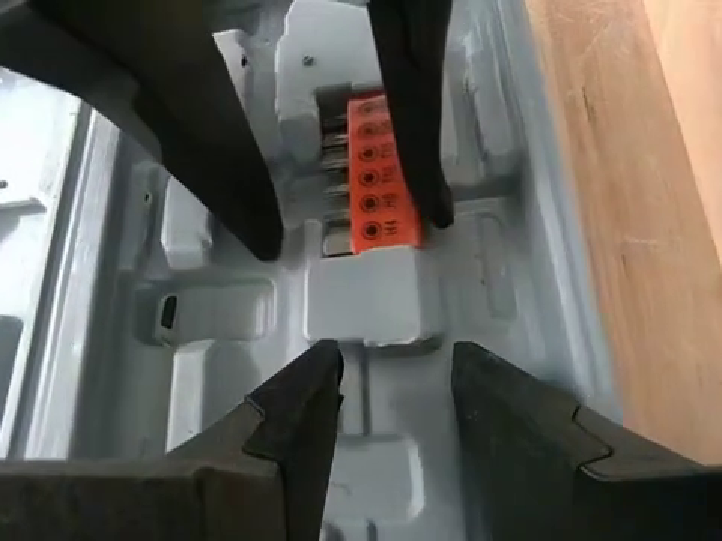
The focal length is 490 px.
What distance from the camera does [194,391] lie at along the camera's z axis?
11.1 centimetres

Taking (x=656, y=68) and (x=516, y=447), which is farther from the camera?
(x=656, y=68)

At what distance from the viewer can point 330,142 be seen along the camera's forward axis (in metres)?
0.14

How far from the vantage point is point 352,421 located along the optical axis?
0.359 ft

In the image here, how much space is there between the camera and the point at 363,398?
111mm

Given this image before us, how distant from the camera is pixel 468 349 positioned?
3.87 inches

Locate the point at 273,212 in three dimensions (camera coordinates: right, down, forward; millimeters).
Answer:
(-23, -15, 125)

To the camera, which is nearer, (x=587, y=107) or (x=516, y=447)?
(x=516, y=447)

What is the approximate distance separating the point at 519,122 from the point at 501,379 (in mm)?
69

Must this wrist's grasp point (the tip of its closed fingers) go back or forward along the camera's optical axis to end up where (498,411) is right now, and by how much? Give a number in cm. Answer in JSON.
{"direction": "back", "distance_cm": 3.1}

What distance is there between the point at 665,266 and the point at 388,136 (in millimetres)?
75

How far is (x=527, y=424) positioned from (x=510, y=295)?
5.0 centimetres

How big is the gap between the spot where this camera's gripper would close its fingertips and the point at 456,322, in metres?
0.02

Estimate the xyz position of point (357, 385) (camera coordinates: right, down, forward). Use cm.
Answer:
(-0.1, 2.6, 11.2)

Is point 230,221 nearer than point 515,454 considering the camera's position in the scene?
No

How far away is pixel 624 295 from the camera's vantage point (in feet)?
0.39

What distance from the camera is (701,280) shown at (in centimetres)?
11.6

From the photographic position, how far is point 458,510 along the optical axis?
0.331ft

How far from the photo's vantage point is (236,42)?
144 mm

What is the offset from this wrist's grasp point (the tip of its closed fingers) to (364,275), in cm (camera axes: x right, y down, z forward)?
(-0.7, -1.9, 0.3)

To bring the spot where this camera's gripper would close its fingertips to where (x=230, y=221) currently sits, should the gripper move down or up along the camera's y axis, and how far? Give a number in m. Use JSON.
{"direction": "up", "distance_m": 0.032}

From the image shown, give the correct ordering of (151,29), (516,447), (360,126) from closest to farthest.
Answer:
(516,447)
(151,29)
(360,126)

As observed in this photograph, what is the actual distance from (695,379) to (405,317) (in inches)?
2.60

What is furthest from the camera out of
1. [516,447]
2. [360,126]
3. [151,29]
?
[360,126]

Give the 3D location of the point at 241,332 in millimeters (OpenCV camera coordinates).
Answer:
(-31, 16, 125)

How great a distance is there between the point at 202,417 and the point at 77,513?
76 mm

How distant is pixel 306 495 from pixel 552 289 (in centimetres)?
6.8
